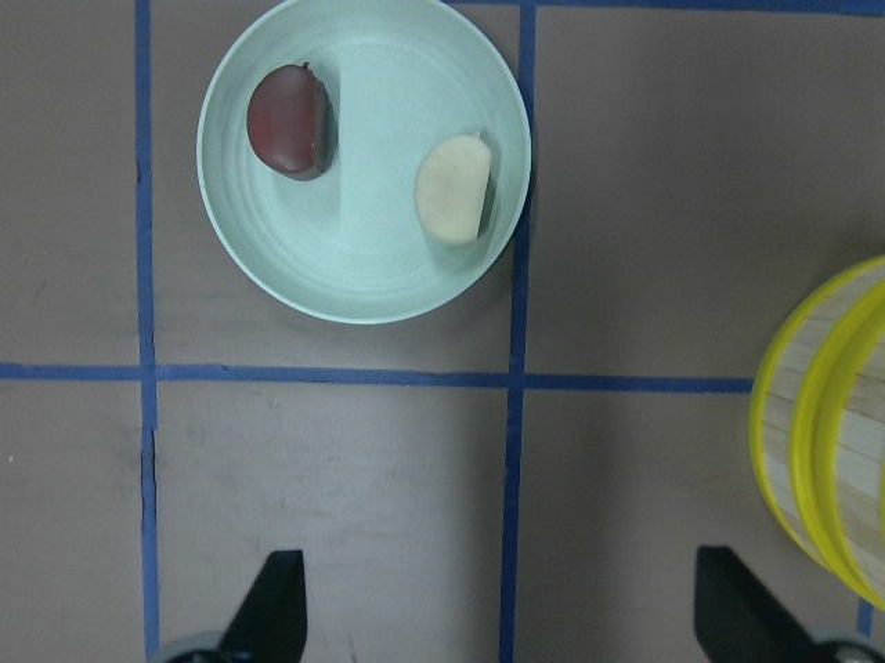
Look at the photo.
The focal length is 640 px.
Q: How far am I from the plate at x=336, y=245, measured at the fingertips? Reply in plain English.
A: The distance separating the plate at x=336, y=245 from the fingertips is 11 in.
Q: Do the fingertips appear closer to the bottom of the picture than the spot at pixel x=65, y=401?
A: Yes.
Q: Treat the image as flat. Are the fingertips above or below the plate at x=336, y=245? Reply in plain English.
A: In the image, the fingertips are below the plate at x=336, y=245.
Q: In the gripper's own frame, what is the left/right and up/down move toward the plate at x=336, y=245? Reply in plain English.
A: To center the plate at x=336, y=245 on the tool axis, the gripper moves 3 in to the left and 3 in up.
